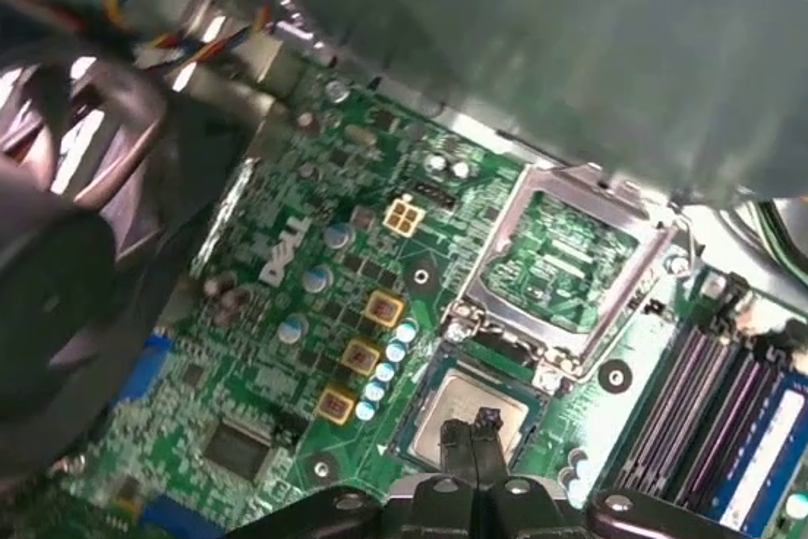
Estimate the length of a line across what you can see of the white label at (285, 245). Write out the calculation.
Actual span: about 2.4 cm
Edge pixels: (267, 283), (298, 220)
Span in pixels = sqrt((298 - 267)^2 + (283 - 220)^2) = 70 px
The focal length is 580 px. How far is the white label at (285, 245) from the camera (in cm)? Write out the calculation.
Distance = focal length * actual span / span in pixels = 580 * 2.4 / 70 = 19.9 cm
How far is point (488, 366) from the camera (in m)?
0.197
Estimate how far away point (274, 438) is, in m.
0.195
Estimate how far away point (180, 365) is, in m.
0.202
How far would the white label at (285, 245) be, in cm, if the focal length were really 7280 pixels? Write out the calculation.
Distance = focal length * actual span / span in pixels = 7280 * 2.4 / 70 = 249.6 cm
